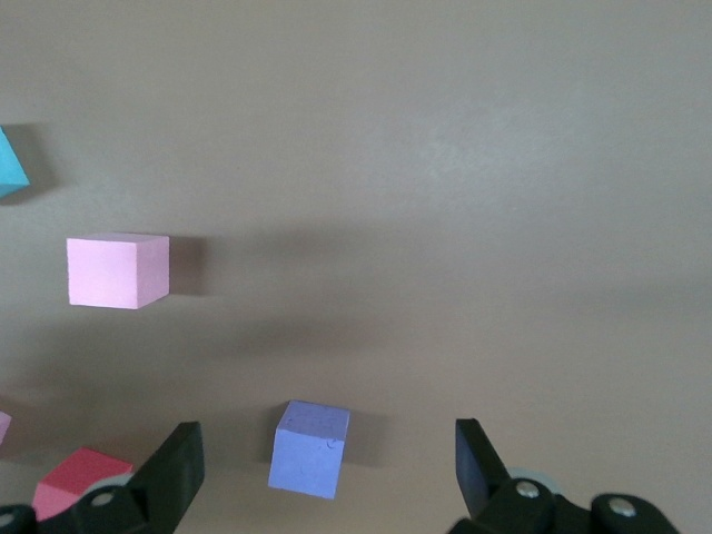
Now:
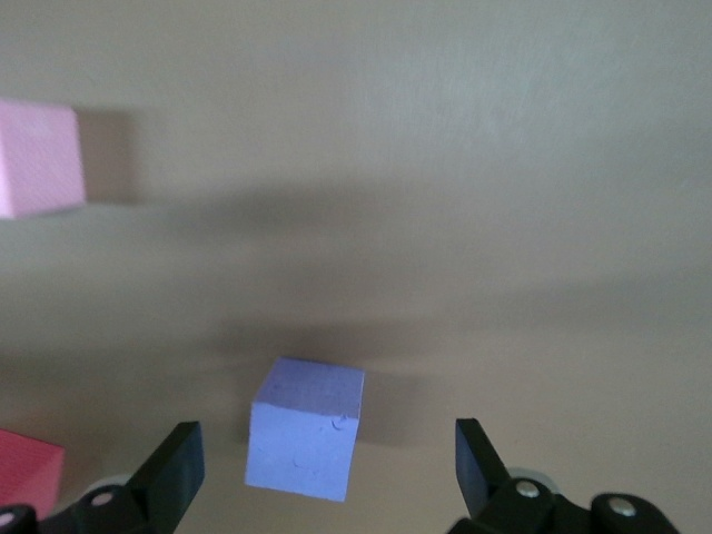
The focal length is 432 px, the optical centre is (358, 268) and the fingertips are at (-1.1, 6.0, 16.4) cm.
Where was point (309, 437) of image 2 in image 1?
[312, 453]
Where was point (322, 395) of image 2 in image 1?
[321, 426]
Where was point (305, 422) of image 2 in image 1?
[309, 442]
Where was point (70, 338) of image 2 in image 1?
[148, 382]
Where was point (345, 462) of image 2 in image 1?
[335, 471]
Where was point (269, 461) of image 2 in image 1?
[284, 469]
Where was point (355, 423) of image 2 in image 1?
[342, 444]
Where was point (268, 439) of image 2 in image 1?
[284, 454]
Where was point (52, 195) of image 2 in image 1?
[155, 293]
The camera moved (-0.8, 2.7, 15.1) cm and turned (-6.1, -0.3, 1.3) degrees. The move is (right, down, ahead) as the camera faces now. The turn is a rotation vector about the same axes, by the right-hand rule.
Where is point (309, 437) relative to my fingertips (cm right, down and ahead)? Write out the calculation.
Same point in image 1: (312, 453)
Lens distortion: small
With the camera's turn undone = (312, 453) rotated by (6.1, 0.3, -1.3) degrees = (320, 402)
Parallax in y = 402 - 437 = -35 px
Pixels from centre = 402 - 268 = 134 px
Depth = (focal length × move down - pixels from centre × move ahead) / parallax = (432 × 2.7 - 134 × 15.1) / (-35) = (1166.4 - 2023.4) / (-35) = -857 / (-35) = 24.5 cm
Right of the camera = (x - centre x) × depth / focal length = (309 - 358) × 24.5 / 432 = -2.8 cm
Down from the camera = (y - centre y) × depth / focal length = (437 - 268) × 24.5 / 432 = 9.6 cm
From the fingertips = (right, down, depth) - fingertips = (-2.8, 9.6, 24.5) - (-1.1, 6.0, 16.4) = (-1.7, 3.6, 8.1) cm
Would closing now pinch that exact spot? no
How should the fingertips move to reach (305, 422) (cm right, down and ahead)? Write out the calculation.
Same point in image 1: (309, 442)
Lens distortion: small, but the parallax is too slight for a reliable depth
Estimated depth ≈ 24.4 cm
Right of the camera = (x - centre x) × depth / focal length = (305 - 358) × 24.4 / 432 = -3.0 cm
Down from the camera = (y - centre y) × depth / focal length = (422 - 268) × 24.4 / 432 = 8.7 cm
From the fingertips = (right, down, depth) - fingertips = (-3.0, 8.7, 24.4) - (-1.1, 6.0, 16.4) = (-1.9, 2.7, 8.0) cm
Would closing now pinch that exact spot? no
